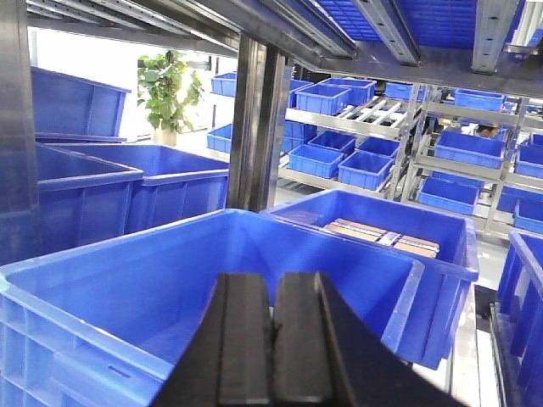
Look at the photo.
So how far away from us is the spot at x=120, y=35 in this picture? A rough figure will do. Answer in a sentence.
The depth is 1.15m.
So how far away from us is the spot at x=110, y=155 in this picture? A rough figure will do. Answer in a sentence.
The depth is 1.10m.
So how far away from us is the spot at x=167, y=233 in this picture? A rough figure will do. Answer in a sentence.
The depth is 0.53m.
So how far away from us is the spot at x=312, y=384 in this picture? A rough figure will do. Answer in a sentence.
The depth is 0.08m.
